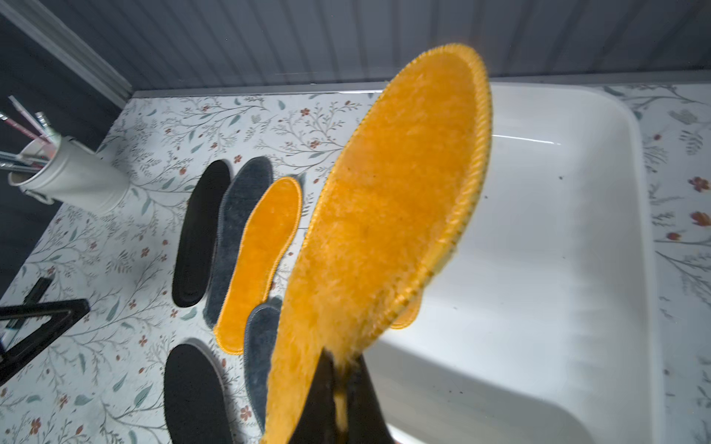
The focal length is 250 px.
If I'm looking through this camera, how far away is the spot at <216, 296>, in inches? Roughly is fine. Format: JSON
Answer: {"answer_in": 14}
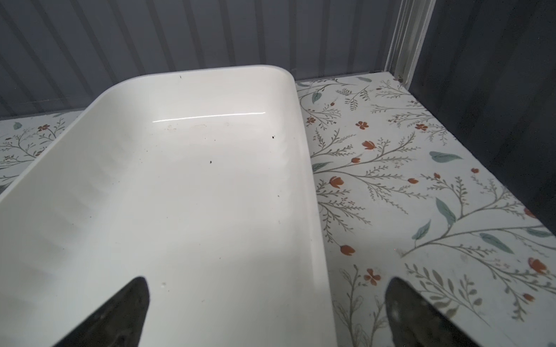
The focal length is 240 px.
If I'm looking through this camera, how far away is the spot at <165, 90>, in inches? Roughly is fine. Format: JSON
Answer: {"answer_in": 13}
